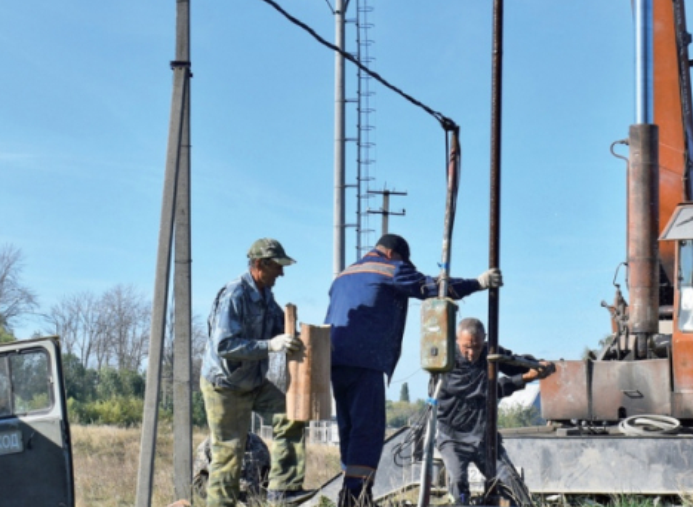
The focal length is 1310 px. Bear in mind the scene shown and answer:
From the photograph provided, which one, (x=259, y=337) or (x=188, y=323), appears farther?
(x=188, y=323)

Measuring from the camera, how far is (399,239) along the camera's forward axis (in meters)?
8.55

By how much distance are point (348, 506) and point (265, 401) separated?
88cm

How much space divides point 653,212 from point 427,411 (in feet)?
13.3

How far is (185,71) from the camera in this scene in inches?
695

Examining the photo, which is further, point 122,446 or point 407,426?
point 122,446

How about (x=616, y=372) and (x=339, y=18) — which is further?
(x=339, y=18)

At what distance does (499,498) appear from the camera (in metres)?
9.07

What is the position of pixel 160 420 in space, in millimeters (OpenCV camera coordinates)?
(-5199, 4652, 36905)

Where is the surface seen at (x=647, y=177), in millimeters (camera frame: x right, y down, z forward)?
(2839, -719, 12353)

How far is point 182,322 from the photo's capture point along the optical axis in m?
17.8

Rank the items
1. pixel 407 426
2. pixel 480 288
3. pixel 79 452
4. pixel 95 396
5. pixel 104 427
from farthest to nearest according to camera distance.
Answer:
pixel 95 396
pixel 104 427
pixel 79 452
pixel 407 426
pixel 480 288

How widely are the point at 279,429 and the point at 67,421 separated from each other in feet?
7.85

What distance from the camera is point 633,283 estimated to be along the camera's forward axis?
12.2 m

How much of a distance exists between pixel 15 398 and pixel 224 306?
336cm

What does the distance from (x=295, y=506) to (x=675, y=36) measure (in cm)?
778

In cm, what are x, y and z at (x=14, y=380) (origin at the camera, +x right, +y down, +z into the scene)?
(-277, 105, 1097)

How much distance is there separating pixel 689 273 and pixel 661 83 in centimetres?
372

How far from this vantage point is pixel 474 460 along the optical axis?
9.75 m

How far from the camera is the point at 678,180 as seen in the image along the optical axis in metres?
14.1

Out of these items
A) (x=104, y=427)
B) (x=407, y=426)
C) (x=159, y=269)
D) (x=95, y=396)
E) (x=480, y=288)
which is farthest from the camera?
(x=95, y=396)

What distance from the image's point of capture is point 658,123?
14358 millimetres

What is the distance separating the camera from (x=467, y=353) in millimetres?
9914
